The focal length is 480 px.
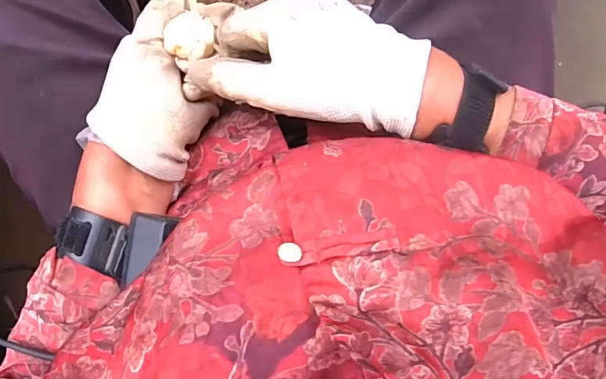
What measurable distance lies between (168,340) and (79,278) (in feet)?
0.38

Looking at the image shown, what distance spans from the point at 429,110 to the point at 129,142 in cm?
17.8

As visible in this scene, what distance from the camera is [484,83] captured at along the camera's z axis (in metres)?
0.25

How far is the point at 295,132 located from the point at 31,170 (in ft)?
0.65

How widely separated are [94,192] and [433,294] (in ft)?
0.69

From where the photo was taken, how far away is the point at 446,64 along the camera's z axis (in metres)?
0.26

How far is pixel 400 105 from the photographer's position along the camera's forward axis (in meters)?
0.26

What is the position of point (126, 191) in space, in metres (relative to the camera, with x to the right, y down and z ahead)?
(-0.111, 0.001, 0.289)

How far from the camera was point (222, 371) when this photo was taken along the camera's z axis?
0.18 metres

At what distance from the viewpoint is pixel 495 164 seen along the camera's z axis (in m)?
0.23

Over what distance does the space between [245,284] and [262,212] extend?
4.1 cm

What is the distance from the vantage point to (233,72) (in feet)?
0.89

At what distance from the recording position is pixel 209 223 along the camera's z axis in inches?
8.96

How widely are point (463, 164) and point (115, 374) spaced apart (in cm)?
19.9

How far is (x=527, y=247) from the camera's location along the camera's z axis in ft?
0.69

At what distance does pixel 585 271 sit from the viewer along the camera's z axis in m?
0.19

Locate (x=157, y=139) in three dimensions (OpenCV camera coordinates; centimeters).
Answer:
(-9.0, -3.2, 28.8)

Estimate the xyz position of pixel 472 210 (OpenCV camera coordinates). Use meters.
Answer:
(0.083, 0.010, 0.222)
